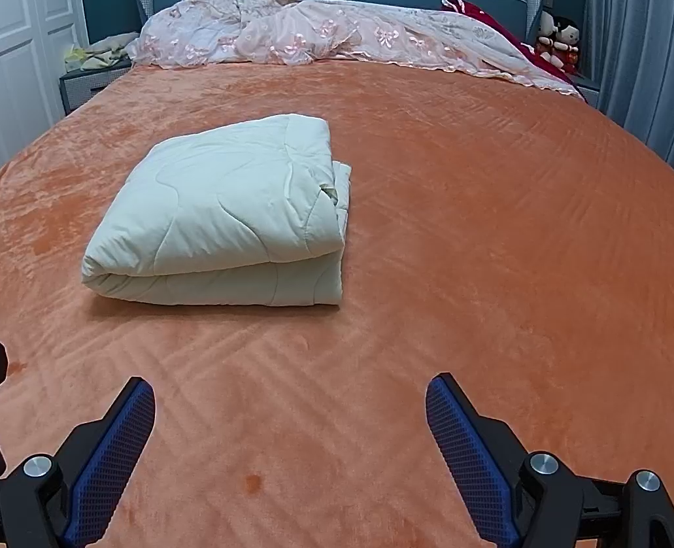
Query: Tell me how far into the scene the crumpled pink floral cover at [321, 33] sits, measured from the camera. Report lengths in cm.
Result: 123.9
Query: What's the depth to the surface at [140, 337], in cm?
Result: 34.5
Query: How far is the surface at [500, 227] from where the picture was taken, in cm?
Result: 51.6
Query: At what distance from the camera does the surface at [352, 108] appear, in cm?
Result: 85.9
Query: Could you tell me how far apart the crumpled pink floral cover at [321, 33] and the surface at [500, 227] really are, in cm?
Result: 108.7
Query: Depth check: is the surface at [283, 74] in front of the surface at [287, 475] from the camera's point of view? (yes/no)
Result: No.
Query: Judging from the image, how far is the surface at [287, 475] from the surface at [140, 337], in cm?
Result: 19.1
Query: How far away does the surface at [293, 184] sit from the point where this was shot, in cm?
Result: 35.8
